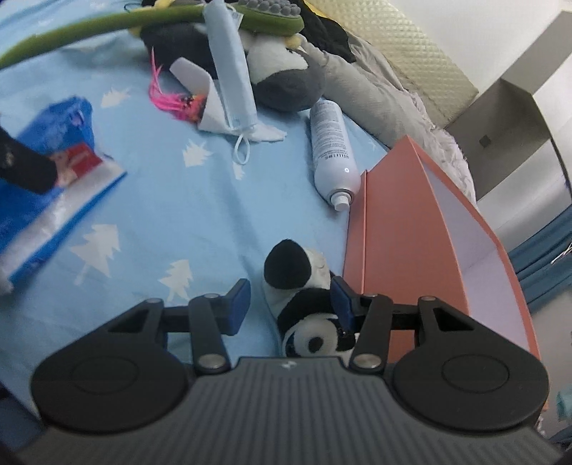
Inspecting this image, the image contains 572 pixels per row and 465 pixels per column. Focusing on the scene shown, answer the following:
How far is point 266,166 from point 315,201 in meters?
0.072

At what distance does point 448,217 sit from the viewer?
0.402 metres

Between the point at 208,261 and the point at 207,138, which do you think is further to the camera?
the point at 207,138

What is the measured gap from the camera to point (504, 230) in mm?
1650

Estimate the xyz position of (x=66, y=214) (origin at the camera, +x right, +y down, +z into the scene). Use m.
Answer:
(-0.156, -0.005, 0.135)

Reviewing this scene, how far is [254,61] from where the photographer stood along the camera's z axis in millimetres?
321

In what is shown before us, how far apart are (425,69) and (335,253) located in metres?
1.873

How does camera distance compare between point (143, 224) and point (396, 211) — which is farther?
point (396, 211)

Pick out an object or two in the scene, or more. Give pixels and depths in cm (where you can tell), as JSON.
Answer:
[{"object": "plastic bag", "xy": [61, 168]}, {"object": "orange box", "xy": [411, 243], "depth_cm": 20.3}, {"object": "panda plush", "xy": [304, 300], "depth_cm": 15.1}]

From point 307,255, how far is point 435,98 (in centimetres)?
201.0

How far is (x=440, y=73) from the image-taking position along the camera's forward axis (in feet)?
4.823

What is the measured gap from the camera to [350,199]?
0.314 metres

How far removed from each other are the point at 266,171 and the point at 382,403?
0.281 meters

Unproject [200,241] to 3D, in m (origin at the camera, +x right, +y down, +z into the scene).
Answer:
(-0.069, 0.015, 0.194)

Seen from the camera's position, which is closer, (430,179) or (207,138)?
(207,138)

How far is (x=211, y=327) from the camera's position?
7.2 centimetres

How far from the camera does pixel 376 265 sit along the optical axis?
228 millimetres

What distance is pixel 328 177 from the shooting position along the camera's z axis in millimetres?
316
